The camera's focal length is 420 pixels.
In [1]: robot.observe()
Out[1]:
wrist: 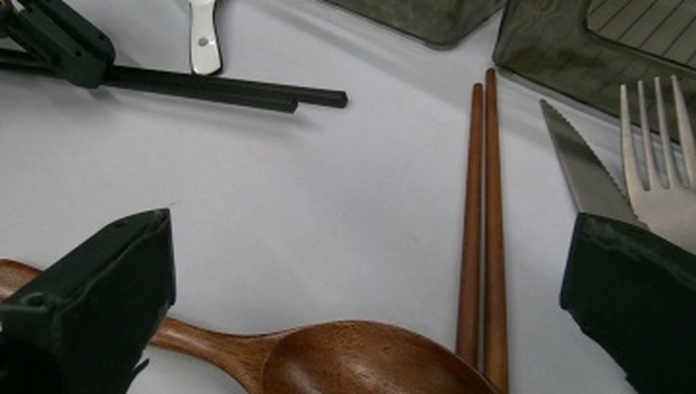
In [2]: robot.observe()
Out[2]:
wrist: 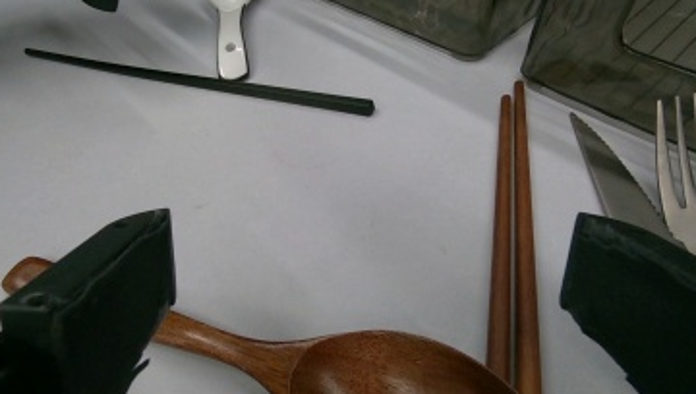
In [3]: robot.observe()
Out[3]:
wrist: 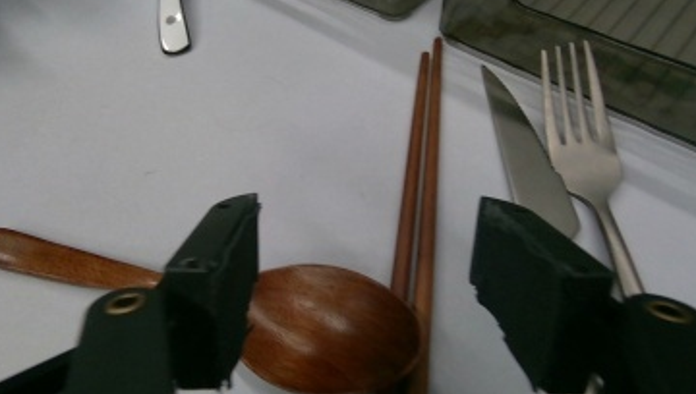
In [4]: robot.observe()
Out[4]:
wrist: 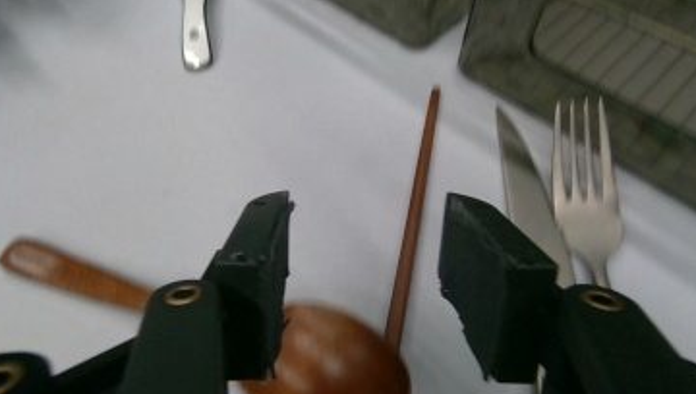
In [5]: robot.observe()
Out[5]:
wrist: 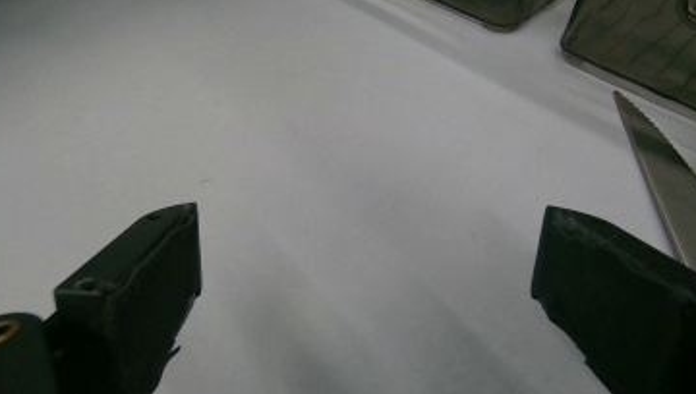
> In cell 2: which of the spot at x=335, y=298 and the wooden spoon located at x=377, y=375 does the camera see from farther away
spot at x=335, y=298
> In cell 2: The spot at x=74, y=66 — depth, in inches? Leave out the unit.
10.0
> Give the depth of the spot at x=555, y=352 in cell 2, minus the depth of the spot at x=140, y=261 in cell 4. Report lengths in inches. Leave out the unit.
-2.0
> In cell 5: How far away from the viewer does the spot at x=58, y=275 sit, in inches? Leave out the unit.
5.4
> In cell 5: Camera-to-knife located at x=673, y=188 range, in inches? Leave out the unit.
5.7
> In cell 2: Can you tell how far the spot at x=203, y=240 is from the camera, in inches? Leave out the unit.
6.4
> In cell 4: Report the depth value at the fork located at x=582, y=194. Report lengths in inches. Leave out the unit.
7.1
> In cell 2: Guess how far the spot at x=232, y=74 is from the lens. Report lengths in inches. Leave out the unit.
8.8
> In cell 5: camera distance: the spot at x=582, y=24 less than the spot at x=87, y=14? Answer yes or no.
Yes.
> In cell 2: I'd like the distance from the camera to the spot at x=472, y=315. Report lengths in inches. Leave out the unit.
5.4
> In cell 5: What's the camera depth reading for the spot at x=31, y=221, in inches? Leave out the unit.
6.0
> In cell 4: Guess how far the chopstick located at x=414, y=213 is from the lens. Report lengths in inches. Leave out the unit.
7.3
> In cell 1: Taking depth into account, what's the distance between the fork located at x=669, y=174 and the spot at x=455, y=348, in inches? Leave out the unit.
4.1
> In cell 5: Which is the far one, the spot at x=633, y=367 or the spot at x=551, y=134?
spot at x=551, y=134
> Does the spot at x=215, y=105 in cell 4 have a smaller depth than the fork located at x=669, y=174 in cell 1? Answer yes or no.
No.
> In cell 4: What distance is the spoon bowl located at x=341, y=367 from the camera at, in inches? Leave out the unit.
5.4
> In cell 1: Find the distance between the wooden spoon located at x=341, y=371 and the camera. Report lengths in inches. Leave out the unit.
4.8
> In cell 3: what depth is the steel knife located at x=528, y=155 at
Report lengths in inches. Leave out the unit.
7.0
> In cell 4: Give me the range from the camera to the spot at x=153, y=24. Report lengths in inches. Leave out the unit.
10.6
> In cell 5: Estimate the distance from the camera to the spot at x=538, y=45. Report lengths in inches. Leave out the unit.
7.8
